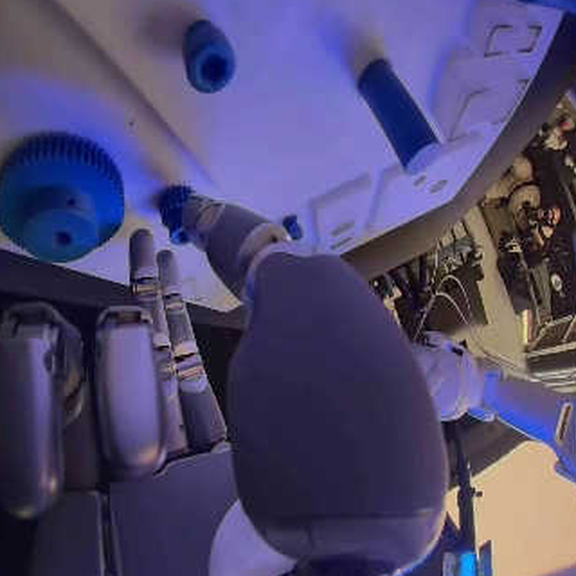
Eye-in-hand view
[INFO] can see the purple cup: 0
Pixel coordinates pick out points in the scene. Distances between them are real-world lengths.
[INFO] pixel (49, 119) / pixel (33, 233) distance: 4cm
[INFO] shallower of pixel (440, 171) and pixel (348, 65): pixel (348, 65)
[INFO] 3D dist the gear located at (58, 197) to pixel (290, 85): 10cm
